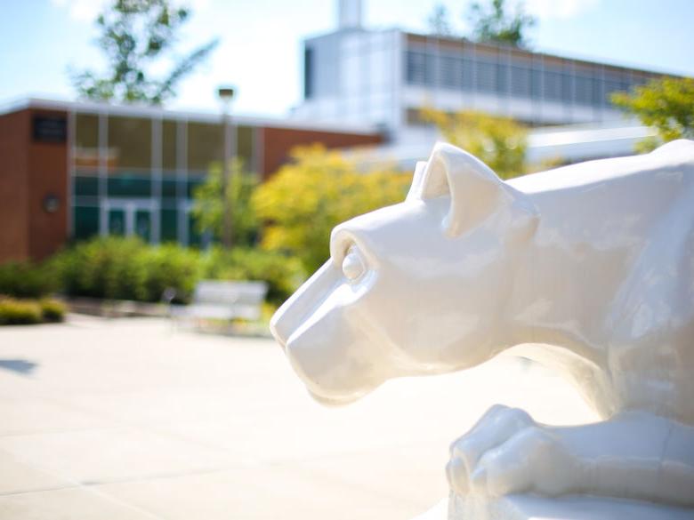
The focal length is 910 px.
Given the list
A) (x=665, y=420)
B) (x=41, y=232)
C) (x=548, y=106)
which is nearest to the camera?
(x=665, y=420)

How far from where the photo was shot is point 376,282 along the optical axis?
2771mm

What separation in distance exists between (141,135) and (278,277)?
37.5 ft

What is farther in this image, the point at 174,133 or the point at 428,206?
the point at 174,133

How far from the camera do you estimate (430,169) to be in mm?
2855

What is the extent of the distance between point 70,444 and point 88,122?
73.6ft

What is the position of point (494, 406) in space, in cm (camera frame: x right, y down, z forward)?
(44, 44, 275)

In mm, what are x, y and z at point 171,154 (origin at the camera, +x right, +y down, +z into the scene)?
(-5639, -3398, 29234)

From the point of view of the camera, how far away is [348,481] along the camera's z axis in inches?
217

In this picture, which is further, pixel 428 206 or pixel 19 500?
pixel 19 500

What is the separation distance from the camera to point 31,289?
1903cm

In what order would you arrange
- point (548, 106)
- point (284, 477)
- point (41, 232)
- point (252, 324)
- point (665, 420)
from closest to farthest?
point (665, 420) < point (284, 477) < point (252, 324) < point (41, 232) < point (548, 106)

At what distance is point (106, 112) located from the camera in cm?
2770

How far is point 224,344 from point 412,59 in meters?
24.6

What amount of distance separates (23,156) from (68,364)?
1717 centimetres

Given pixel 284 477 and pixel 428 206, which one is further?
pixel 284 477

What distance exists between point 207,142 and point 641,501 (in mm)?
28113

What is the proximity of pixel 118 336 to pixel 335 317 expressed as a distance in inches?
495

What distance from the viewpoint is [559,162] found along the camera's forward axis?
18.1 meters

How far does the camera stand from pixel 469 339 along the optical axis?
9.02 ft

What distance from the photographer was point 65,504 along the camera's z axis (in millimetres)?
4875

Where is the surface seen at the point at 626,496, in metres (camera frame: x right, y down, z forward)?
(0.79, 0.67, 2.59)

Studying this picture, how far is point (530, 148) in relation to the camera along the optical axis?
20.1 meters
